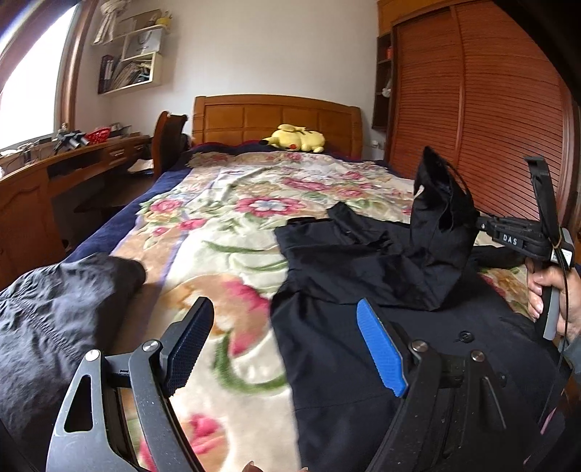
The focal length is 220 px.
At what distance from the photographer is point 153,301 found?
273 mm

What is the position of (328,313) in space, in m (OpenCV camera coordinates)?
(0.056, 0.088, 0.273)

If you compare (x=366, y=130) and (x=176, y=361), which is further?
(x=366, y=130)

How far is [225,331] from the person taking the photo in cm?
24.5

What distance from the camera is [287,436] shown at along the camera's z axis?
0.138 metres

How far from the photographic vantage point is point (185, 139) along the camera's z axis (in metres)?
1.458

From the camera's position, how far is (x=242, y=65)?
4.510 feet

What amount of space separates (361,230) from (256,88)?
1.641 meters

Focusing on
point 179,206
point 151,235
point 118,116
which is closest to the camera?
point 151,235

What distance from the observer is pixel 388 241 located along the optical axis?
0.465m

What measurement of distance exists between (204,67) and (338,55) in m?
1.159

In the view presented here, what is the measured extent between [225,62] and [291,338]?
198.5cm

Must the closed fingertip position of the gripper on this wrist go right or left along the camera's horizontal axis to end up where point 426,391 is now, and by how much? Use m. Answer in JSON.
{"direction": "right", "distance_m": 0.043}

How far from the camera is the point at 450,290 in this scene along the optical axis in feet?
0.851

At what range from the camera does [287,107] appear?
5.113 feet

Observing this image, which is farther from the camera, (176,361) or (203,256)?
(203,256)

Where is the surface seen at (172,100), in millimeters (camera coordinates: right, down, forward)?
(-921, -1184, 1406)

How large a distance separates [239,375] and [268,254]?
0.780 ft

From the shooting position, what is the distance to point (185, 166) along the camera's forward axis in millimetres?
1146

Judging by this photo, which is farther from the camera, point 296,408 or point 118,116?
point 118,116

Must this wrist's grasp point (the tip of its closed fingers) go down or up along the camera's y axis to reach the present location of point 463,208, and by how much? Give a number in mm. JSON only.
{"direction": "up", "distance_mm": 82}

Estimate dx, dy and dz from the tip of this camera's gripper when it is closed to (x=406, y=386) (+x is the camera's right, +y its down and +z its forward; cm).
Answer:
(4.0, 1.2, -7.7)

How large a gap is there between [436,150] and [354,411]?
56.89 inches

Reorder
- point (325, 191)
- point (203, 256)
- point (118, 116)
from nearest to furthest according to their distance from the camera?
point (203, 256) → point (325, 191) → point (118, 116)

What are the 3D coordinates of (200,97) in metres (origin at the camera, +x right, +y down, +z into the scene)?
(-0.659, -1.161, 1.413)

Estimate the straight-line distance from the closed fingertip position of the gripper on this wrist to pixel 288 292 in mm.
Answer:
168

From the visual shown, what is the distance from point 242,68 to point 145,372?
200.4 centimetres
